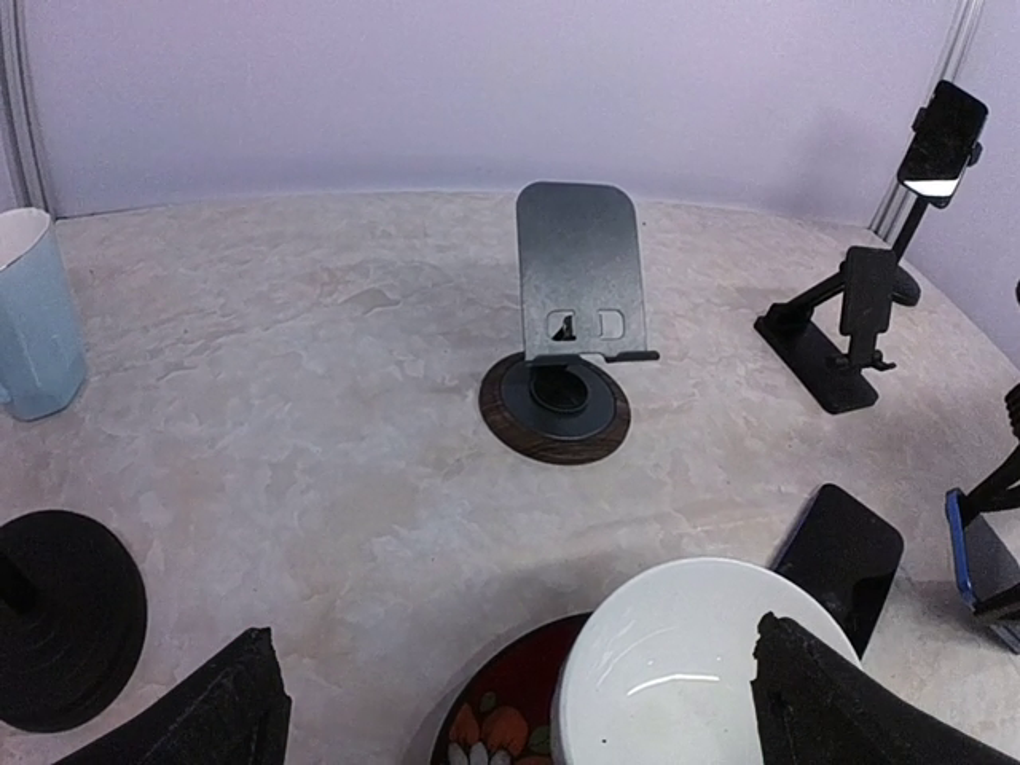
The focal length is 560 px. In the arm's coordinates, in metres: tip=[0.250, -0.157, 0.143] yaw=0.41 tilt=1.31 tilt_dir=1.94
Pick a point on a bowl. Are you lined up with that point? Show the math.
Bowl: pixel (660, 668)
Going straight down, the gripper lands: below the image
Error right in the image ≈ 0.071 m
Error up in the image ≈ 0.033 m
Image right, in the arm's axes = (cos(yaw), sin(yaw)) = (cos(0.41), sin(0.41)) = (0.917, 0.399)
Image up, in the arm's axes = (-sin(yaw), cos(yaw)) = (-0.399, 0.917)
Move = error right × image right + error up × image up = 0.071 × (0.917, 0.399) + 0.033 × (-0.399, 0.917) = (0.052, 0.059) m
Target = tip + move = (0.250, -0.157) + (0.052, 0.059) = (0.302, -0.098) m
Length of the move = √(0.052² + 0.059²) = 0.079 m
Lined up (within 0.02 m)? 0.079 ≥ 0.02, so no
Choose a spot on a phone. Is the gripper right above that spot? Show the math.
Phone: pixel (840, 553)
Going straight down, the gripper lands: below the image
Error right in the image ≈ 0.212 m
Error up in the image ≈ 0.105 m
Image right, in the arm's axes = (cos(yaw), sin(yaw)) = (cos(0.41), sin(0.41)) = (0.917, 0.399)
Image up, in the arm's axes = (-sin(yaw), cos(yaw)) = (-0.399, 0.917)
Move = error right × image right + error up × image up = 0.212 × (0.917, 0.399) + 0.105 × (-0.399, 0.917) = (0.153, 0.181) m
Target = tip + move = (0.250, -0.157) + (0.153, 0.181) = (0.403, 0.024) m
Length of the move = √(0.153² + 0.181²) = 0.237 m
Lined up (within 0.02 m)? 0.237 ≥ 0.02, so no
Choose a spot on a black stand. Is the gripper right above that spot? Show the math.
Black stand: pixel (72, 593)
Going straight down, the gripper lands: below the image
Error right in the image ≈ -0.181 m
Error up in the image ≈ 0.042 m
Image right, in the arm's axes = (cos(yaw), sin(yaw)) = (cos(0.41), sin(0.41)) = (0.917, 0.399)
Image up, in the arm's axes = (-sin(yaw), cos(yaw)) = (-0.399, 0.917)
Move = error right × image right + error up × image up = -0.181 × (0.917, 0.399) + 0.042 × (-0.399, 0.917) = (-0.183, -0.034) m
Target = tip + move = (0.250, -0.157) + (-0.183, -0.034) = (0.067, -0.191) m
Length of the move = √((-0.183)² + (-0.034)²) = 0.186 m
Lined up (within 0.02 m)? 0.186 ≥ 0.02, so no
